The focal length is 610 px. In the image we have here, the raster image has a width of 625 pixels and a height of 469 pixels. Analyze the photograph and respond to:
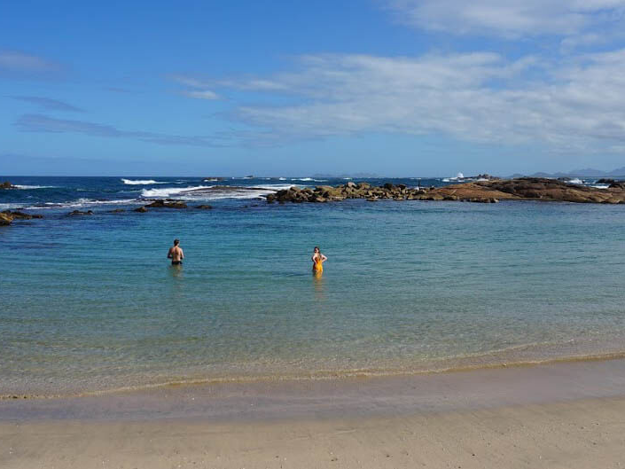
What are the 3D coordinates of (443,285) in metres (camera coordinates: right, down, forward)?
(3.04, 1.17, 14.20)

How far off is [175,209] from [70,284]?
32.5m

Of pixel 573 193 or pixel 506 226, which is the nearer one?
pixel 506 226

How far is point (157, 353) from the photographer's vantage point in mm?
8695

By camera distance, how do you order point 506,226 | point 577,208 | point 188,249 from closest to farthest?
1. point 188,249
2. point 506,226
3. point 577,208

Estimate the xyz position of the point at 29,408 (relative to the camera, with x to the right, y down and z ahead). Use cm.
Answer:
(-312, 192, 668)

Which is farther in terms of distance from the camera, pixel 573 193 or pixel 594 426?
pixel 573 193

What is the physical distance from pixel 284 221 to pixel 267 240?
1135 centimetres

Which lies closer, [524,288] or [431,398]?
[431,398]

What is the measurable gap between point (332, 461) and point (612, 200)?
185ft

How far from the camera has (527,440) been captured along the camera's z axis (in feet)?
19.2

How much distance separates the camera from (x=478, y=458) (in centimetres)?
549

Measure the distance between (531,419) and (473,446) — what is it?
997 millimetres

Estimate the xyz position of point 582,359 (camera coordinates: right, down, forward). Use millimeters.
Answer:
(3757, 1743, 8557)

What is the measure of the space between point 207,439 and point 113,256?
15.0 m

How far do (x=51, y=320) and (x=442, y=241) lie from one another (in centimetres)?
1686

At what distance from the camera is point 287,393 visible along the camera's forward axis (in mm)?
7184

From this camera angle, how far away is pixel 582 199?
55.7 metres

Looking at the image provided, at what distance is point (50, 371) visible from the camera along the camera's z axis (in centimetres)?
788

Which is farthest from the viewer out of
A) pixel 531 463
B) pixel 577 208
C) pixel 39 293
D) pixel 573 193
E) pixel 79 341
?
pixel 573 193

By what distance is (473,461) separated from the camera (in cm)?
544

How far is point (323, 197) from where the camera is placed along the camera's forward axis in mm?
59178

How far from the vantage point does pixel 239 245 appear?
2304 centimetres
